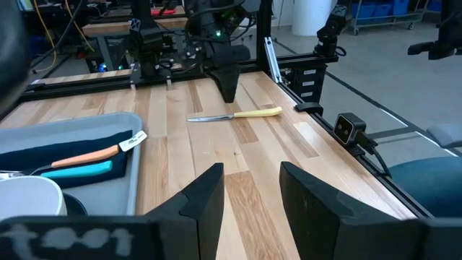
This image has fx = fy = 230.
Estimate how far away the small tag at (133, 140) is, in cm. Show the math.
Physical span ≈ 5.2 cm
Edge pixels: (120, 148), (146, 133)
Apparent span = √((146 − 120)² + (148 − 133)²) = 30 px
Depth = focal length × physical span ÷ apparent span = 230 × 5.2 ÷ 30 = 39.9 cm
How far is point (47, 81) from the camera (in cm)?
74.7
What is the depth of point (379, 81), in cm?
270.4
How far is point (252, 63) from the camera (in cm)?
80.2
